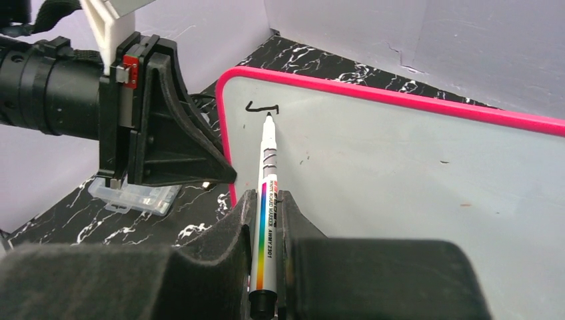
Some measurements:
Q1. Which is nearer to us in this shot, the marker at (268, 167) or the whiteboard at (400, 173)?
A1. From the camera's viewpoint, the closer of the marker at (268, 167) and the whiteboard at (400, 173) is the marker.

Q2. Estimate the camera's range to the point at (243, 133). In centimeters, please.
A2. The camera sees the point at (243, 133) at a depth of 22.9 cm.

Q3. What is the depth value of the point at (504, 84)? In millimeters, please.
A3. In camera coordinates, the point at (504, 84) has a depth of 491 mm.

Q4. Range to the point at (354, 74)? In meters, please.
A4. Relative to the camera, the point at (354, 74) sits at a depth of 0.614 m.

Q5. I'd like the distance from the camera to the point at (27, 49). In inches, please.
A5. The distance between the lens and the point at (27, 49) is 7.0 in.

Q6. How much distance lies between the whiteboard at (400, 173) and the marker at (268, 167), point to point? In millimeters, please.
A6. The marker at (268, 167) lies at a distance from the whiteboard at (400, 173) of about 90 mm.

